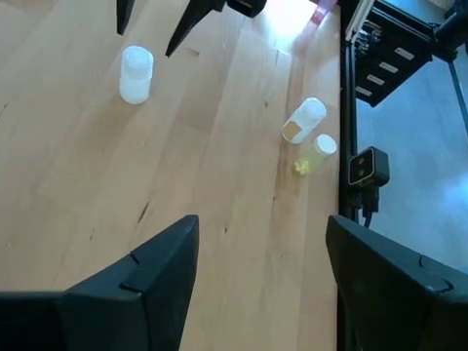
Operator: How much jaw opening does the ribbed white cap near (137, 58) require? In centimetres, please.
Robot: Roughly 3 cm.
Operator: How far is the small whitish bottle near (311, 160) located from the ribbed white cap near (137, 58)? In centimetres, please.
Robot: Roughly 23 cm.
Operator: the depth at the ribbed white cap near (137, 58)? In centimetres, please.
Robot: Roughly 32 cm.
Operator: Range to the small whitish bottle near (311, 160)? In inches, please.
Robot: Roughly 15 in.
